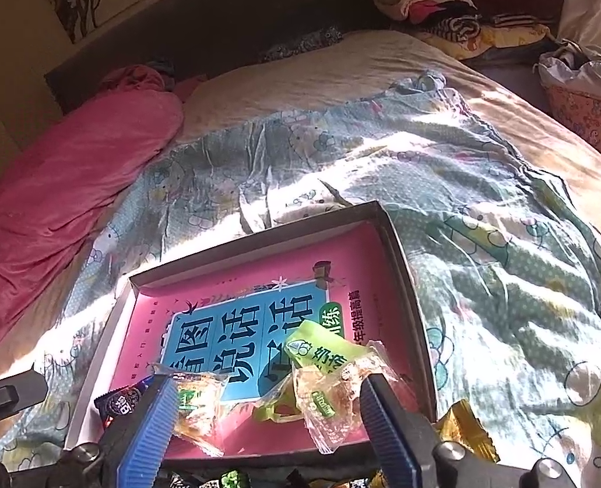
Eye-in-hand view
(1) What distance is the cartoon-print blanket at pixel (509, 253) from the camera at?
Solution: 26.5 centimetres.
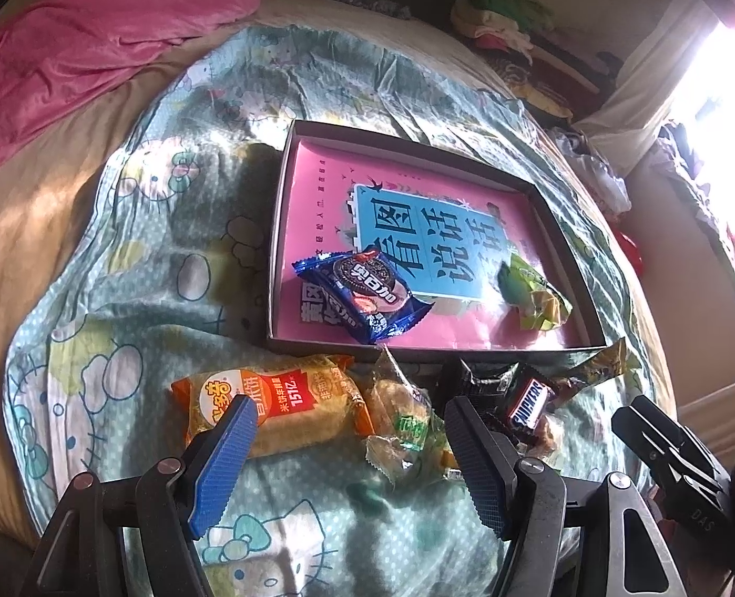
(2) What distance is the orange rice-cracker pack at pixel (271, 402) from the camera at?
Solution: 14.7 centimetres.
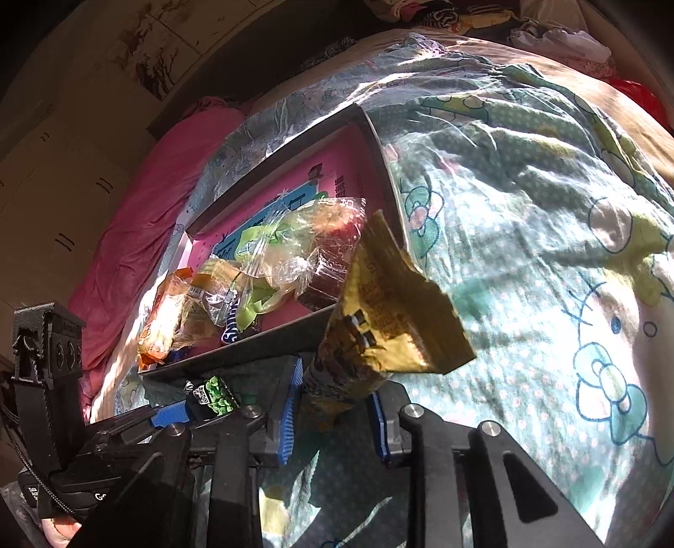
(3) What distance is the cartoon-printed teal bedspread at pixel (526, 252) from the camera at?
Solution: 9.8 centimetres.
